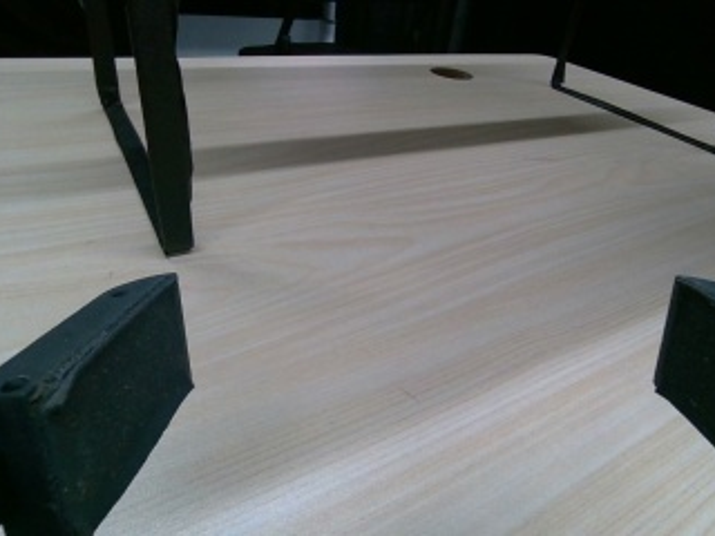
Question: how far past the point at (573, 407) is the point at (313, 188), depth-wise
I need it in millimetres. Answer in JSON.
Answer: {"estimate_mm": 113}

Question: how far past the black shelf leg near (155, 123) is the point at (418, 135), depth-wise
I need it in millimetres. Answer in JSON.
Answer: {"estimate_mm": 192}

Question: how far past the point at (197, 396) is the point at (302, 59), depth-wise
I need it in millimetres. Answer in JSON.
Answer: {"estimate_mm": 368}

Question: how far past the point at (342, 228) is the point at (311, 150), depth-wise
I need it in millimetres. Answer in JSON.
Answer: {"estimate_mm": 77}

